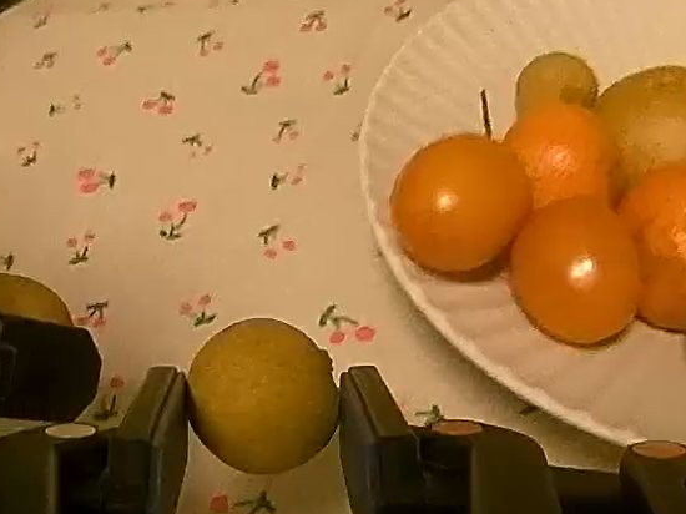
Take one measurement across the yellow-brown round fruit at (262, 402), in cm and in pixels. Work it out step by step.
Actual size ≈ 2.4 cm
Opposite edges: (246, 320), (277, 474)
Apparent size = √((277 - 246)² + (474 - 320)²) = 157 px
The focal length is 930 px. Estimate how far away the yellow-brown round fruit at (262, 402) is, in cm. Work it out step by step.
Depth = focal length · actual size / apparent size = 930 · 2.4 / 157 = 14.2 cm
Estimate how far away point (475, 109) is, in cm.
27.5
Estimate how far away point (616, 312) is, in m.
0.193
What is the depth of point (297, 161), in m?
0.314
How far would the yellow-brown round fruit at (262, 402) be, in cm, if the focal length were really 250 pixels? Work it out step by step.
Depth = focal length · actual size / apparent size = 250 · 2.4 / 157 = 3.8 cm
